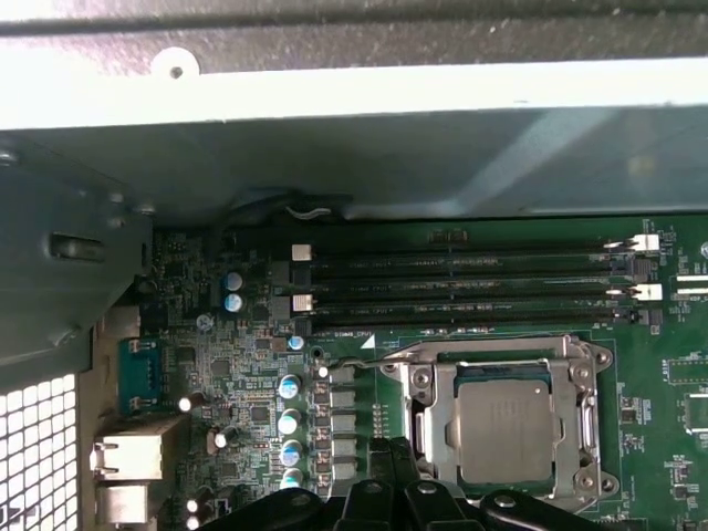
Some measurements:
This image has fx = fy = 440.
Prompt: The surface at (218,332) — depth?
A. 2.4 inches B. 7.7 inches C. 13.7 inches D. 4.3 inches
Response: B.

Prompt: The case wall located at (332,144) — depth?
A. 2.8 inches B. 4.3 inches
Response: B.

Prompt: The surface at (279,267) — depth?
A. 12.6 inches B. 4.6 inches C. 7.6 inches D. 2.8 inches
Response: C.

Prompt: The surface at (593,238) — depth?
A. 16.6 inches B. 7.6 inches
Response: B.

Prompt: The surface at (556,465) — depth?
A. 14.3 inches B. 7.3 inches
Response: B.

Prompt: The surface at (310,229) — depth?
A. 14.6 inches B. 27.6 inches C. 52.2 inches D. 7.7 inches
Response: D.

